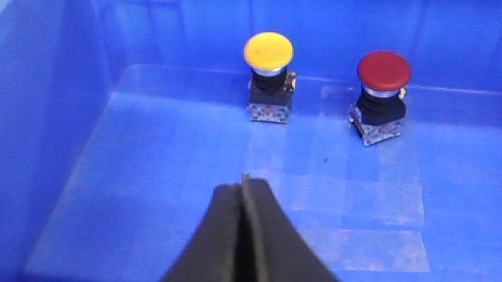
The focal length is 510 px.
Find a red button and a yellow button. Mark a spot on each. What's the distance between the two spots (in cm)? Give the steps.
Red button: pixel (384, 71), depth ≈ 36.2 cm
Yellow button: pixel (269, 51), depth ≈ 38.3 cm
Gap across the image ≈ 8.2 cm
Depth gap = 38.3 - 36.2 = 2.1 cm
Total distance = sqrt(gap across the image^2 + depth gap^2) = sqrt(8.2^2 + 2.1^2) = 8.5 cm
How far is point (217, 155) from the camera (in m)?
0.41
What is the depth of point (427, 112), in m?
0.42
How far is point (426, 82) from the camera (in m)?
0.44
